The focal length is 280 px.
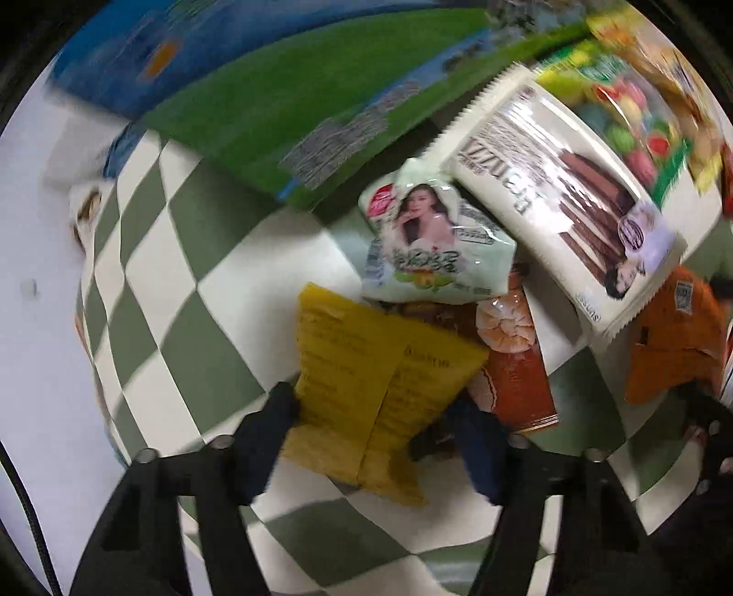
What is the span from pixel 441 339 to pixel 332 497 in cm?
10.9

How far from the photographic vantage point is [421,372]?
92 mm

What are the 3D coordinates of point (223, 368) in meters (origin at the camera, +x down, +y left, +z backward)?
(0.031, 0.075, -0.133)

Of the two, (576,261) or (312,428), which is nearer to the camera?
(576,261)

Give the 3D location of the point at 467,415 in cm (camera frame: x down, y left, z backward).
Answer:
(3.5, -3.3, -8.4)

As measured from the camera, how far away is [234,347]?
0.423 ft

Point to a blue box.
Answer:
(151, 51)

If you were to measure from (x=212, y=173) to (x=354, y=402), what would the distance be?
0.471 feet

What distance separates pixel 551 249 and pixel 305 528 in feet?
0.642

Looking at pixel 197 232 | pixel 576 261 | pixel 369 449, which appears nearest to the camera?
pixel 576 261

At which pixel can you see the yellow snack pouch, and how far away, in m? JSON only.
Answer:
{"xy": [376, 385], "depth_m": 0.097}

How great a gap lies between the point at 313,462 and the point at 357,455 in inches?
0.91

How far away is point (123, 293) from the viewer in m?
0.156

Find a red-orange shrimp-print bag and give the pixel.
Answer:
(513, 367)

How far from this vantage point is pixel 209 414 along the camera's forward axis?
0.139 m

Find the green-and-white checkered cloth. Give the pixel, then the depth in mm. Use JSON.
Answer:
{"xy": [183, 275], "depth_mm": 134}

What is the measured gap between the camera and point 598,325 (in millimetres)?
82

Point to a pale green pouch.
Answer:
(431, 248)

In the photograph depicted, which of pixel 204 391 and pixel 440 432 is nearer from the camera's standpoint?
pixel 440 432

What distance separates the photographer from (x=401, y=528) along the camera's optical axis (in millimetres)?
120

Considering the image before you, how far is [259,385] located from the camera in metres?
0.127

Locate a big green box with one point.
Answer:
(293, 106)

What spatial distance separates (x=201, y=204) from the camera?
131 millimetres
